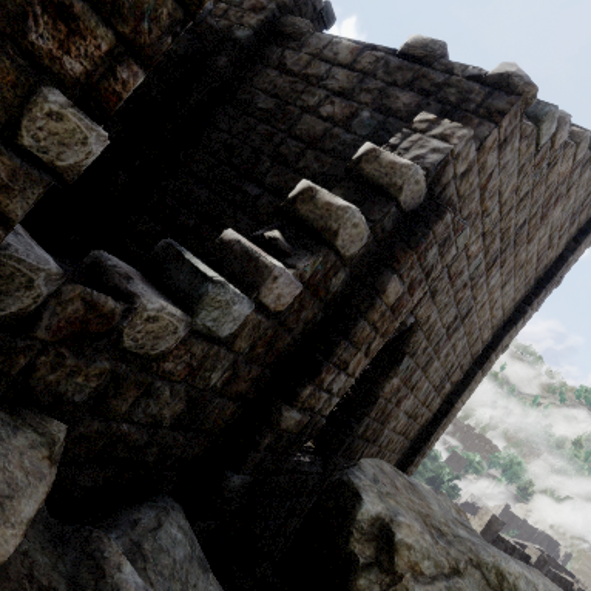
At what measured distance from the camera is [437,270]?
6859 millimetres

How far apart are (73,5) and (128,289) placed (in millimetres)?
2084

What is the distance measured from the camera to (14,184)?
218 cm

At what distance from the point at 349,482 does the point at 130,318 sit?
3.57 metres

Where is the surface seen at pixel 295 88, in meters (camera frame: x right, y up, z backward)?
(0.01, 3.43, -8.03)

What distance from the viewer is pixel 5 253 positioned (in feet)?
8.66

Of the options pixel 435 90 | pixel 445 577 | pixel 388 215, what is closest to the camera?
pixel 388 215

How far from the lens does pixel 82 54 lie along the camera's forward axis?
81.9 inches

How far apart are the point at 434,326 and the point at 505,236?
2.26m

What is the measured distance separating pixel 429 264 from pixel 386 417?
5176 mm

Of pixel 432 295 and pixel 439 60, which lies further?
pixel 432 295

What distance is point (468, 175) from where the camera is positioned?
662 cm

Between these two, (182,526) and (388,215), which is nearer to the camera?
(182,526)

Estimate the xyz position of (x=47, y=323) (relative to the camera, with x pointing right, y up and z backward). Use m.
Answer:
(-1.56, -0.17, -3.11)

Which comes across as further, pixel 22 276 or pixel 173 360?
pixel 173 360

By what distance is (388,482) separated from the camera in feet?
21.1

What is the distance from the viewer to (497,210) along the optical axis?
8.41 meters

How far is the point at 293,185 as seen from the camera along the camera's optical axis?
7.33m

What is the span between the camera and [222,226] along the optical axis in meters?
7.58

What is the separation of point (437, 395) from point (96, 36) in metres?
12.6

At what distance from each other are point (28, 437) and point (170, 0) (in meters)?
2.62

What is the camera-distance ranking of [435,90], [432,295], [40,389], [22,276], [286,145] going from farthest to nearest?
[432,295] → [286,145] → [435,90] → [40,389] → [22,276]

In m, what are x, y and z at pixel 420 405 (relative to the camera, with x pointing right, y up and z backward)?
(3.11, -2.69, -12.35)
